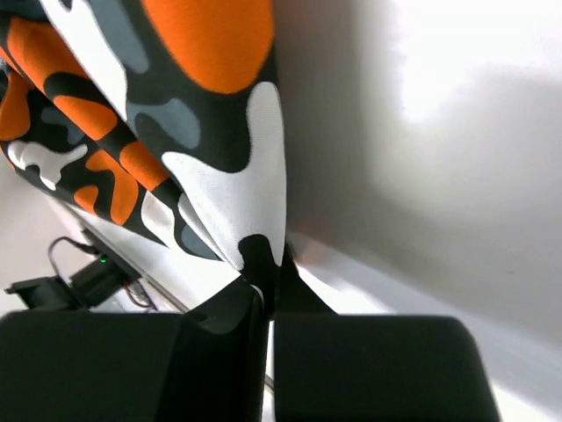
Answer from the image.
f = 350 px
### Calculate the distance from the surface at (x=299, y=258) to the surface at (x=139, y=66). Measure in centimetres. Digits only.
10.8

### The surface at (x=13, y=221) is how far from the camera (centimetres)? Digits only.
67.0

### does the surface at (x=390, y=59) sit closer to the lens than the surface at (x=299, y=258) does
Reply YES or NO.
YES

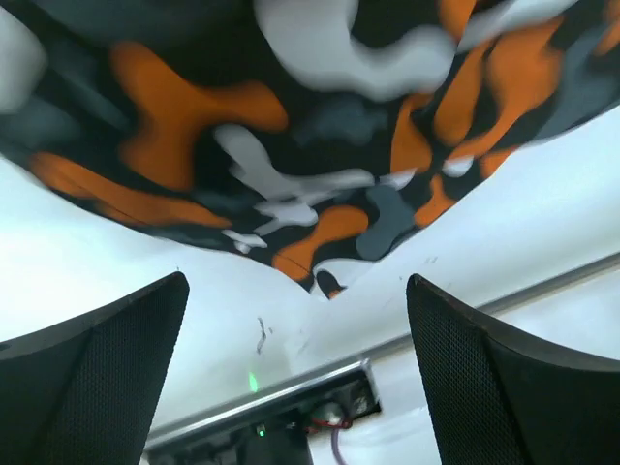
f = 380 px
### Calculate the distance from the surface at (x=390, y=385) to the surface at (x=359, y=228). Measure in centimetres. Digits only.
21.6

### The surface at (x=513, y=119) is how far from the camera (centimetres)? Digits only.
17.4

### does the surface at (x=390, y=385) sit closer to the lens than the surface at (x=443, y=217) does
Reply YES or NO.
NO

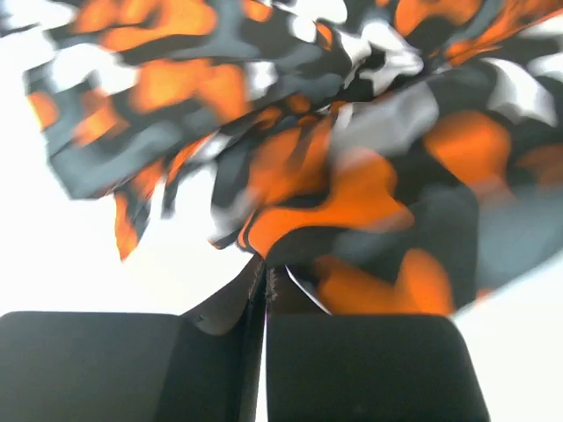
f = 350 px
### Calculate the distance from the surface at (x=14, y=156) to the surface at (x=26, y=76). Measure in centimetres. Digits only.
5.5

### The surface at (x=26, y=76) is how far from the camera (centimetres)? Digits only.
22.1

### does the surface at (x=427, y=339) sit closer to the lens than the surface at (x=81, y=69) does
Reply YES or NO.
YES

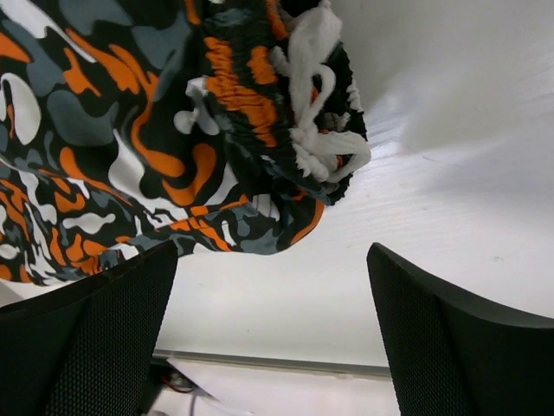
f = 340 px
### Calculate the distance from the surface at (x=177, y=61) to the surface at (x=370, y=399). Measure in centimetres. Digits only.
33.6

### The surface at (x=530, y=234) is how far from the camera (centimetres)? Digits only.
16.1

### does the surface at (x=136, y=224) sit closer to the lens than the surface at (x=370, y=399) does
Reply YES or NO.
YES

